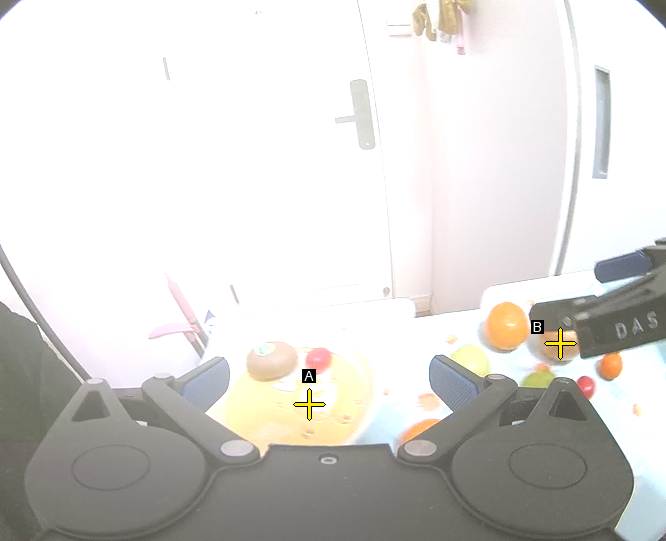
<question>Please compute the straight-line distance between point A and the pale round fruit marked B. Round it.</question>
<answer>30 cm.</answer>
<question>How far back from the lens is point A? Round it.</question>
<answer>33 cm.</answer>
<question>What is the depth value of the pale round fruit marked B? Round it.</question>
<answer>28 cm.</answer>
